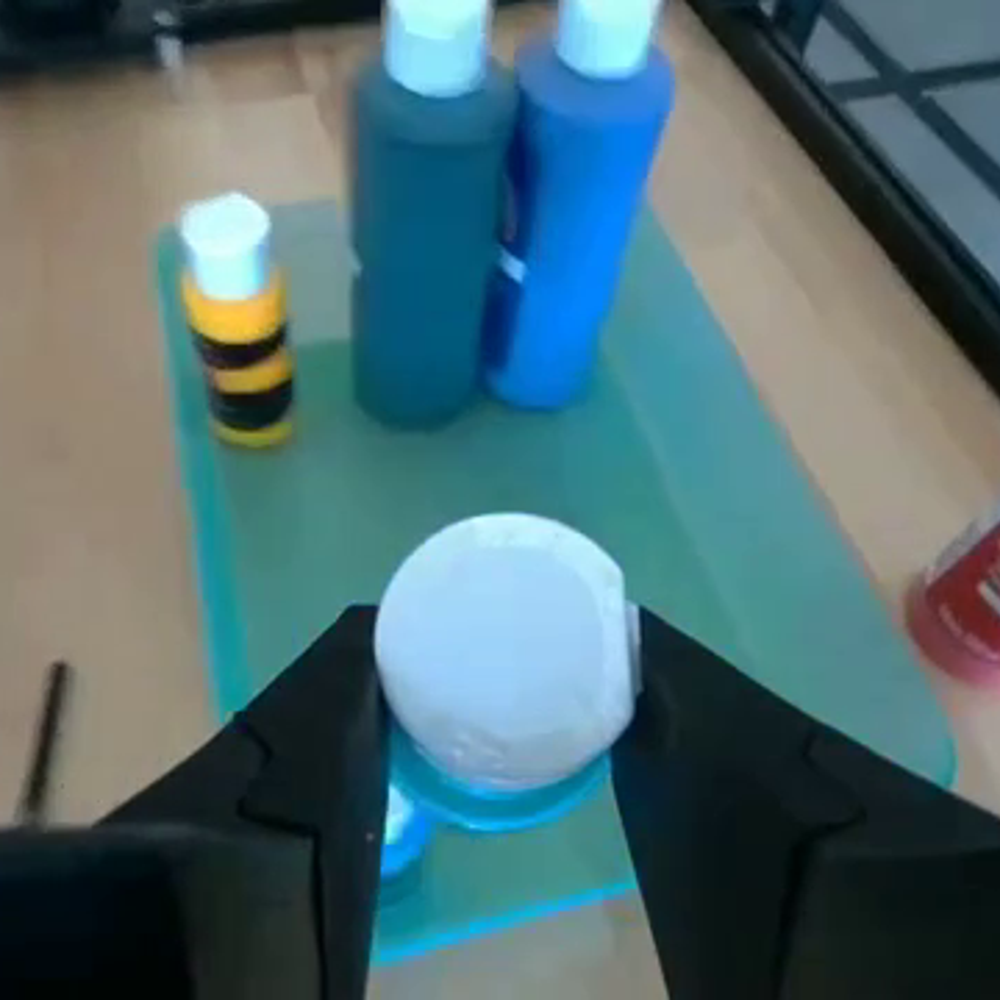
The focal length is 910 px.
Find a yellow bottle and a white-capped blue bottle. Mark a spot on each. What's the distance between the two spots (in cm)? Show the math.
Yellow bottle: at (231, 287), depth ≈ 27.9 cm
White-capped blue bottle: at (595, 70), depth ≈ 25.5 cm
Gap across the image ≈ 12.2 cm
Depth gap = 27.9 − 25.5 = 2.4 cm
Straight-line distance = √(gap across the image² + depth gap²) = √(12.2² + 2.4²) = 12.4 cm
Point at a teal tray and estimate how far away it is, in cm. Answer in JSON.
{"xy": [662, 468], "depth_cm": 35.7}
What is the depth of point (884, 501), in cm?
35.3
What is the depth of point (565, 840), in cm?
27.9
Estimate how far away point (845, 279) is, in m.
0.418
